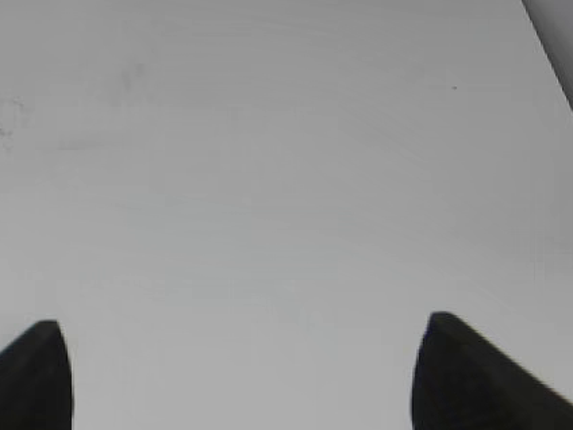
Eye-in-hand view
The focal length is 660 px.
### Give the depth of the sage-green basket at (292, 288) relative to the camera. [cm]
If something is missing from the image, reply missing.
missing

